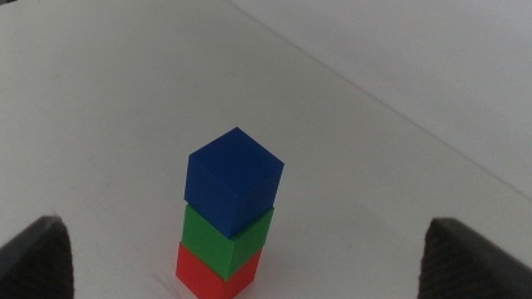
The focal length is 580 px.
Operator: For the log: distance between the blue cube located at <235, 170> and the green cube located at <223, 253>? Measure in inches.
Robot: 3.0 in.
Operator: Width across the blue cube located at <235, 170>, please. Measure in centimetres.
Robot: 7.0 cm.
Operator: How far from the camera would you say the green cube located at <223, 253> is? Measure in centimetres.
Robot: 44.3 cm.
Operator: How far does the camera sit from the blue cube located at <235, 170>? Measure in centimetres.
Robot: 40.8 cm.
